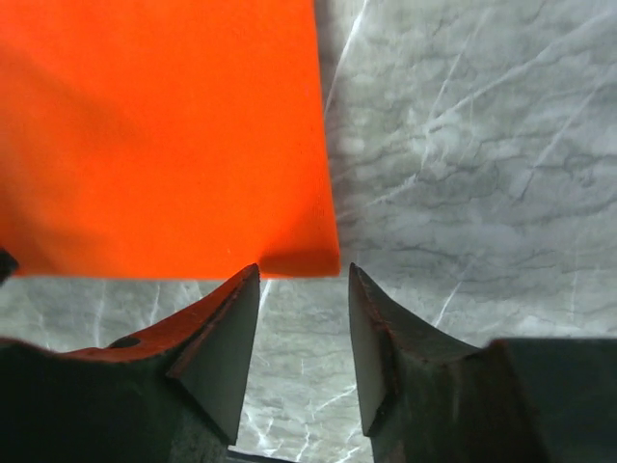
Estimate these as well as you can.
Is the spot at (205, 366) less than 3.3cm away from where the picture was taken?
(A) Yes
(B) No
(B) No

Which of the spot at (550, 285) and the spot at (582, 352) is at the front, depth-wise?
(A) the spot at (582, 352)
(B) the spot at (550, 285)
(A) the spot at (582, 352)

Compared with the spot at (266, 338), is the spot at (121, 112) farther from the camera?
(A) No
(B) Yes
(A) No

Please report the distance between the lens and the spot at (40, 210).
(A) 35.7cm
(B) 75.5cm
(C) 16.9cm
(C) 16.9cm

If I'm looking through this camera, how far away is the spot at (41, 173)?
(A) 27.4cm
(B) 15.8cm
(B) 15.8cm

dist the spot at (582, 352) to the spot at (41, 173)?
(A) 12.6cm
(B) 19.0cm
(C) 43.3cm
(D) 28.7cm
(B) 19.0cm

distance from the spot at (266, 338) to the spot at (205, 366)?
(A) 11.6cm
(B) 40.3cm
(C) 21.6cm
(A) 11.6cm

